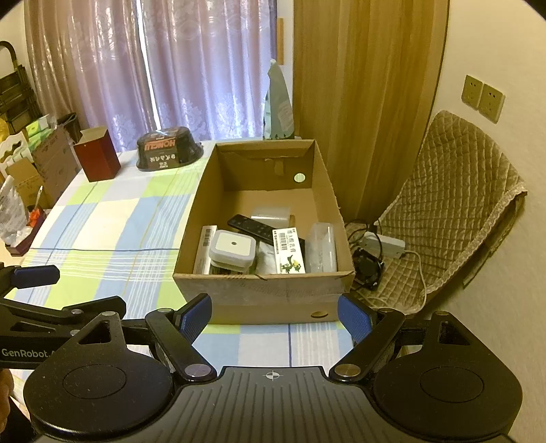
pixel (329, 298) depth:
0.31 m.
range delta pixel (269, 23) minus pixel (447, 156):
0.45 m.
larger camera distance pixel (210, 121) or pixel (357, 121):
Pixel (210, 121).
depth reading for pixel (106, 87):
1.22 m.
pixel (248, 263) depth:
0.35 m.
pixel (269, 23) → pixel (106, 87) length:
1.12 m.
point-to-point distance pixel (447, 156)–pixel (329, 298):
0.61 m.
